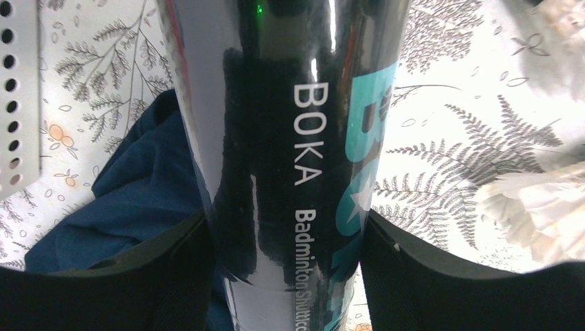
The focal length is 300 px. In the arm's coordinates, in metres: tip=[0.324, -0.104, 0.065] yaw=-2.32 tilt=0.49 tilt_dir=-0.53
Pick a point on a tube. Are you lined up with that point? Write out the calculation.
Tube: pixel (285, 65)
Going straight down, the gripper lands at: (289, 205)
Offset right in the picture ≈ 0.007 m
Offset up in the picture ≈ 0.070 m
Picture right, in the arm's axes = (cos(yaw), sin(yaw)) = (cos(-2.32), sin(-2.32)) = (-0.681, -0.732)
Picture up, in the arm's axes = (-sin(yaw), cos(yaw)) = (0.732, -0.681)
Move = offset right × picture right + offset up × picture up = 0.007 × (-0.681, -0.732) + 0.070 × (0.732, -0.681) = (0.046, -0.053) m
Goal = tip + move = (0.324, -0.104) + (0.046, -0.053) = (0.370, -0.157) m
Length of the move = √(0.046² + (-0.053)²) = 0.070 m
Lined up (within 0.02 m)? 0.070 ≥ 0.02, so no
